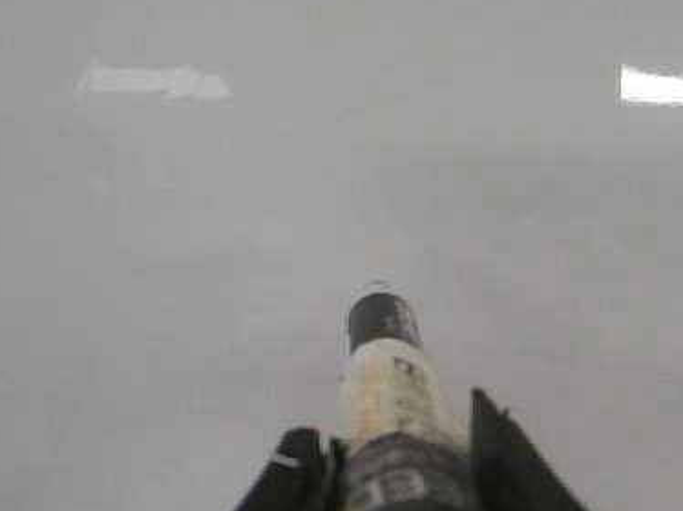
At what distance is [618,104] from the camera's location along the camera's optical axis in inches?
10.67

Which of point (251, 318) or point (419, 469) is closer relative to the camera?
point (419, 469)

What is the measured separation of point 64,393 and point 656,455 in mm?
218

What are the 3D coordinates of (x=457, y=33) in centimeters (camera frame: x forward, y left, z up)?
(28.7, -3.7, 7.1)

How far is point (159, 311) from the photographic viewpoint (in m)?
0.336

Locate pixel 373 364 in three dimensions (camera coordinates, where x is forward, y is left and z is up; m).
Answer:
(0.136, -0.005, -0.016)

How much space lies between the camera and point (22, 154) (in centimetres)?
35.0

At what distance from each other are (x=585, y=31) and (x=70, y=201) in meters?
0.197

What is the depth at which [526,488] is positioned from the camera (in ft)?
0.299

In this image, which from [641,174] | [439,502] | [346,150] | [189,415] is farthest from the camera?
[189,415]

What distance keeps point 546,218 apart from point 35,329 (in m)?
0.201

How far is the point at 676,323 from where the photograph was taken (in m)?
0.271

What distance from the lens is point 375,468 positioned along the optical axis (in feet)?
0.327

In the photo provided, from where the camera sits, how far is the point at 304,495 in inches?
3.72

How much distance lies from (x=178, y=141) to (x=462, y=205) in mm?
107

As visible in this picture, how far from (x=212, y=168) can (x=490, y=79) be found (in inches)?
4.08

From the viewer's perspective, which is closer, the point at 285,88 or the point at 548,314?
the point at 548,314

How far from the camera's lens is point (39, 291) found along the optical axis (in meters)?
0.354

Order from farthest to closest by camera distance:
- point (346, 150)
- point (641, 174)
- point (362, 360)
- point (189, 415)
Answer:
point (189, 415), point (346, 150), point (641, 174), point (362, 360)

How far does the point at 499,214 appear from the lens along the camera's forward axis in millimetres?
287

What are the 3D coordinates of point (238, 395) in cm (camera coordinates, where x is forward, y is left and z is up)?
(32.8, 3.7, -5.0)

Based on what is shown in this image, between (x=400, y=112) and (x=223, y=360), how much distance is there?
0.110 m
